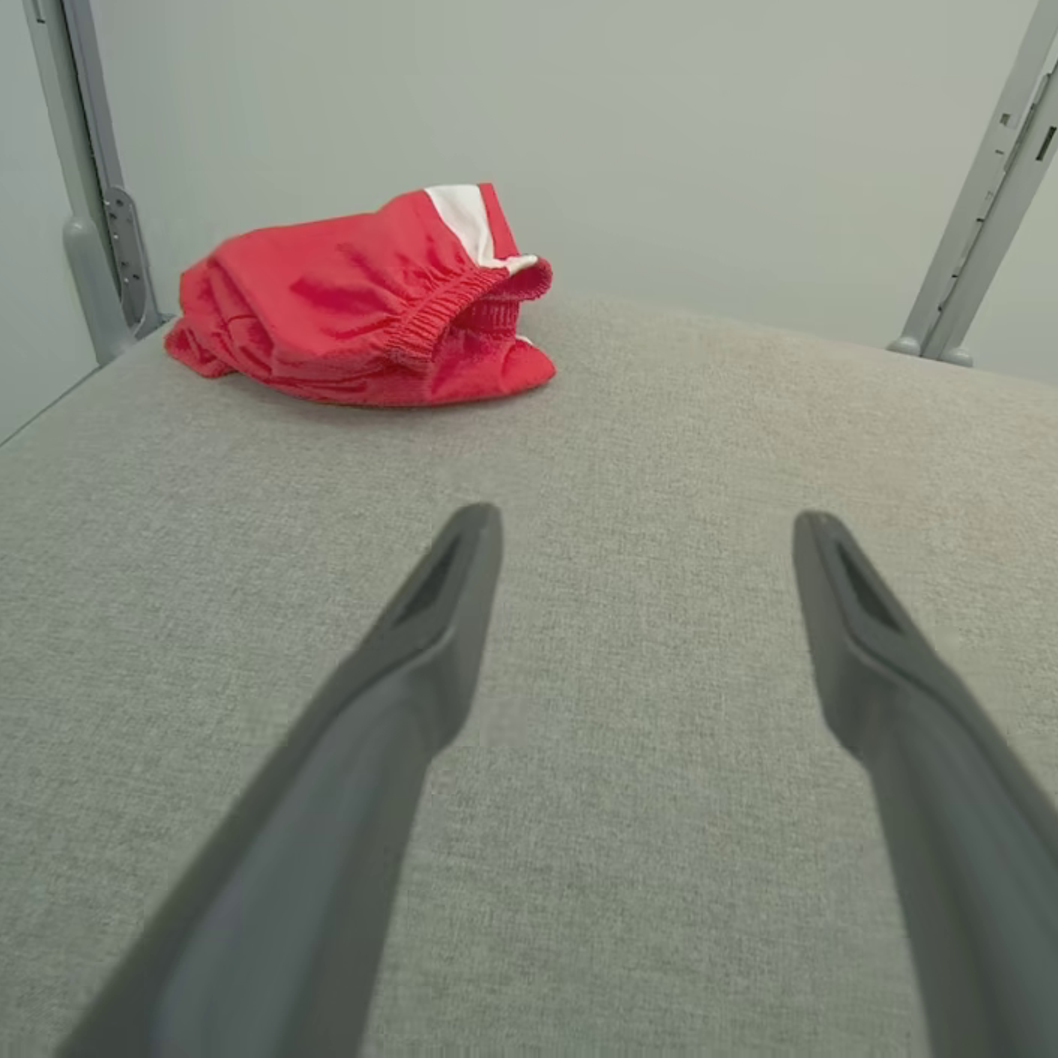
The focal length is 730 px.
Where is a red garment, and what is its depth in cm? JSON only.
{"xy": [354, 306], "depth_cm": 34.2}
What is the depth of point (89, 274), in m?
0.771
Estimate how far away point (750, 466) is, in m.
0.370
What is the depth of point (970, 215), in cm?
81.8
